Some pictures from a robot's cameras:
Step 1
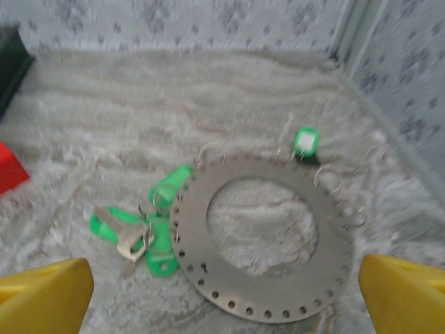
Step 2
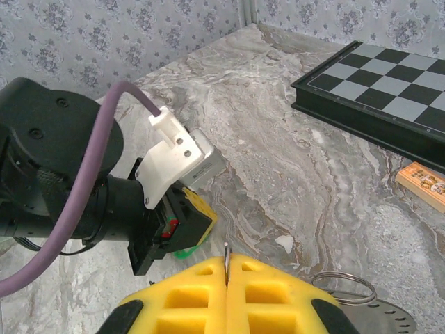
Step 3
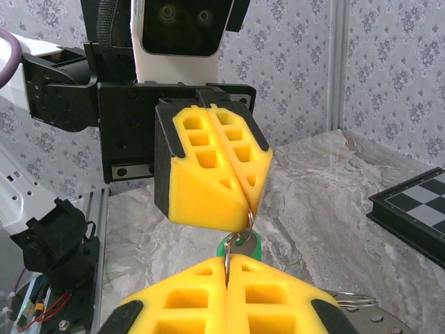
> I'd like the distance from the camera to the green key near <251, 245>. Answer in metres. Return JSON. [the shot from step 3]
{"result_m": 0.120}
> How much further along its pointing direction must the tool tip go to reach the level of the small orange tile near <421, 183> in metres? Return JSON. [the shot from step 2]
{"result_m": 0.195}
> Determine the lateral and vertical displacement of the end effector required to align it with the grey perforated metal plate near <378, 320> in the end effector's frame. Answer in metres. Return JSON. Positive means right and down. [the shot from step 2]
{"right_m": 0.128, "down_m": 0.138}
